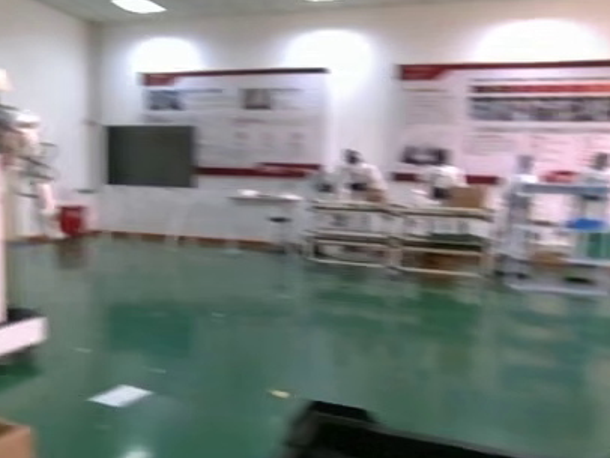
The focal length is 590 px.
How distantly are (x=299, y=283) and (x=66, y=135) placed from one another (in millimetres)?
4303

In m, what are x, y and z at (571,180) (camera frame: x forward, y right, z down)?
(6.300, 2.757, -0.487)

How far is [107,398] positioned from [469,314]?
305.7 cm

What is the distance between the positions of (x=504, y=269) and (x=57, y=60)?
625.0 centimetres

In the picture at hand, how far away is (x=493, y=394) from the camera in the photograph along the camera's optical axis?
10.259 ft

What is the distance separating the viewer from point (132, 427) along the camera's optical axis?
251.3 cm

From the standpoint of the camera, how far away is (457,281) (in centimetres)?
616.7

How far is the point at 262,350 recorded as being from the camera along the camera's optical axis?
3689 mm

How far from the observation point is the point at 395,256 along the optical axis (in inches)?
252.47

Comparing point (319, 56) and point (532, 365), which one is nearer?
point (532, 365)

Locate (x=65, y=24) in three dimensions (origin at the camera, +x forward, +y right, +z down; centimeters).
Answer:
(803.1, -324.1, -275.3)

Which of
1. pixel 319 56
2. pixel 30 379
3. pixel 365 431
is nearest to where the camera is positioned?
pixel 365 431

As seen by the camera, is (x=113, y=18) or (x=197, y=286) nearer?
(x=197, y=286)

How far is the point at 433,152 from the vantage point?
688.7 cm

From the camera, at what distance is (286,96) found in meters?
7.581

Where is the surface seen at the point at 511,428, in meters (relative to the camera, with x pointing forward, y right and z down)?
(2.704, 0.959, 0.929)

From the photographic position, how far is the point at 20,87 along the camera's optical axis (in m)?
7.398

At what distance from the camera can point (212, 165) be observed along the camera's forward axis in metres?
7.795

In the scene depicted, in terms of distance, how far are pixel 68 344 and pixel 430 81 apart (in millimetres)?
5034

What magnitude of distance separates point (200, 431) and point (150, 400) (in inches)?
17.06

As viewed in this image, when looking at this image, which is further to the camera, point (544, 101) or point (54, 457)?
point (544, 101)

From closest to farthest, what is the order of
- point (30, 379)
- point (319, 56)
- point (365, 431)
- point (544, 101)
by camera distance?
point (365, 431), point (30, 379), point (544, 101), point (319, 56)

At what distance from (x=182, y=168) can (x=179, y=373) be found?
483.2cm
